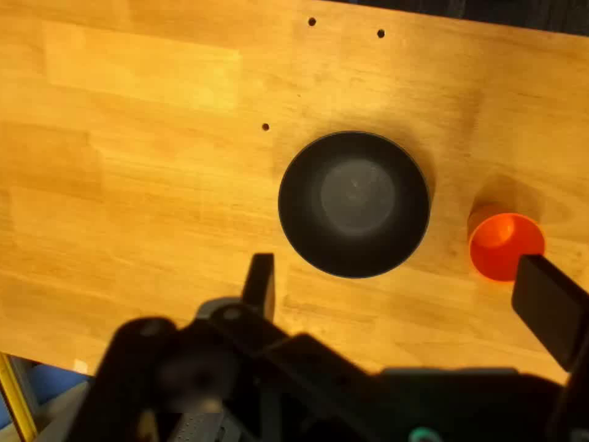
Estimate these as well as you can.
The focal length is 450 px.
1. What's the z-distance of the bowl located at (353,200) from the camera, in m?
0.572 m or so.
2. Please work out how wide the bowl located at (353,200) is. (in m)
0.173 m
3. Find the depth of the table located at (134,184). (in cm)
Close to 63.0 cm.
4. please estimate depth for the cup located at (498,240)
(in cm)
Approximately 55.0 cm.
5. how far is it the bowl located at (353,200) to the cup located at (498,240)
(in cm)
About 18.4 cm, straight-line.
